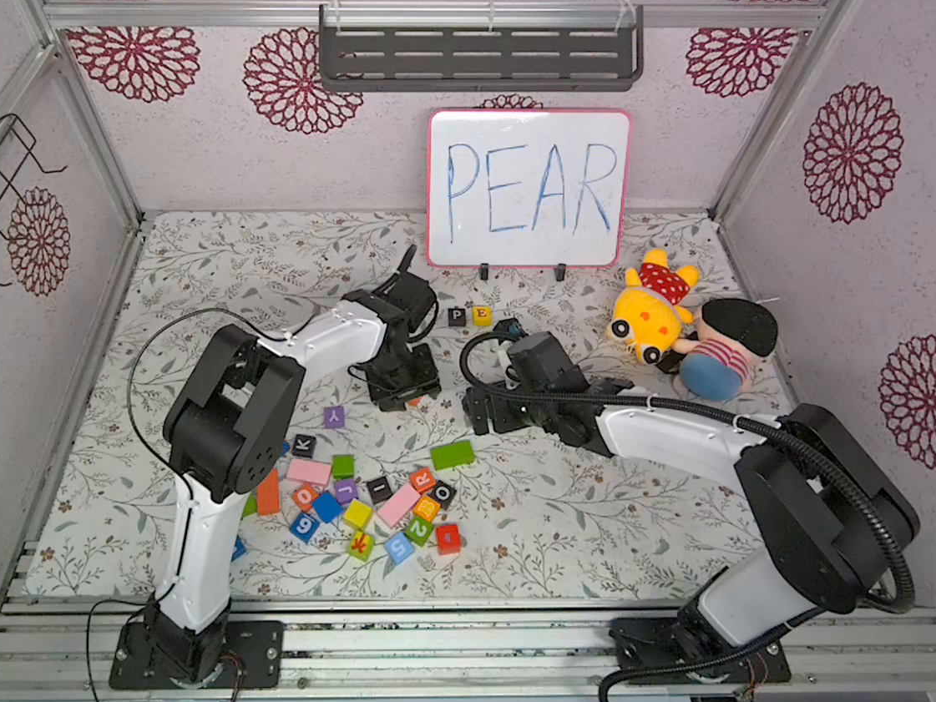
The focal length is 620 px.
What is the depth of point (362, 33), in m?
0.958
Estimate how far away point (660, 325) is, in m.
0.988
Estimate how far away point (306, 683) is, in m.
0.745
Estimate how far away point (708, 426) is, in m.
0.541
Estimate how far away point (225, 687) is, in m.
0.728
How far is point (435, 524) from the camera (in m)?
0.855
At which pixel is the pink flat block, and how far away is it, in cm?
(314, 471), 89.4 cm
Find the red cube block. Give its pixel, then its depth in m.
(449, 539), 0.821 m
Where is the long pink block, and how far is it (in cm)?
(402, 501), 87.0 cm
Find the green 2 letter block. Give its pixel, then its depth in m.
(418, 530), 0.839 m
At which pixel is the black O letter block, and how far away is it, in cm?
(442, 492), 87.2 cm
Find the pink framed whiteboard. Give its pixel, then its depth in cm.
(508, 188), 108.6 cm
